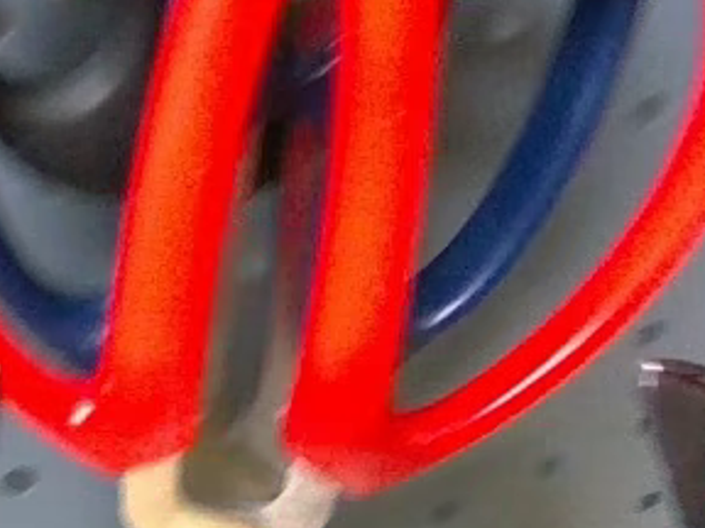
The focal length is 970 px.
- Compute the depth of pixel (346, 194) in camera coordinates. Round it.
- Looks like 0.09 m.
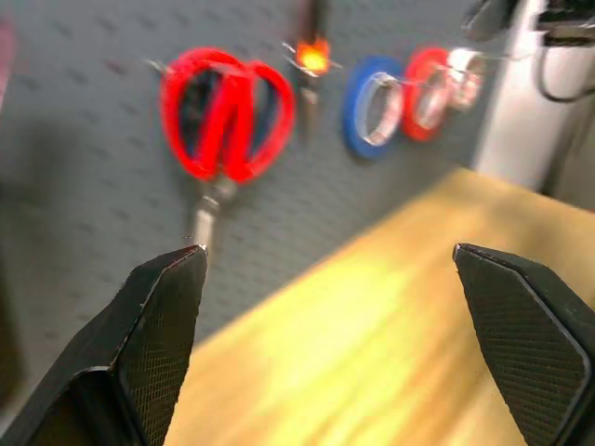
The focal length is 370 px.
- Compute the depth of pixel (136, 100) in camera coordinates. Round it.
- Looks like 0.24 m.
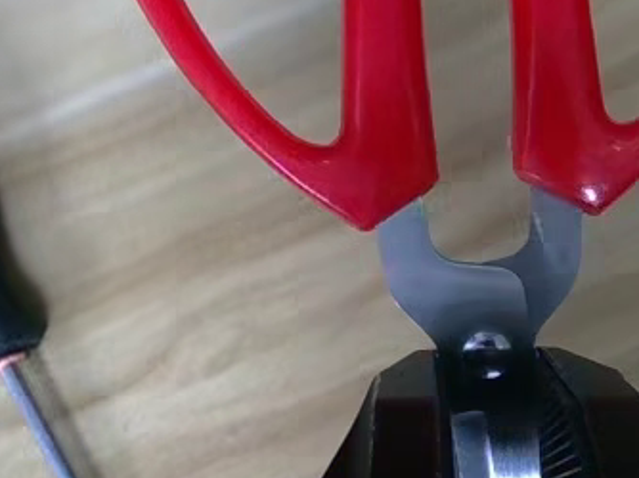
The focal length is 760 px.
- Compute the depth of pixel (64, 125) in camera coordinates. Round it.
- Looks like 0.23 m.
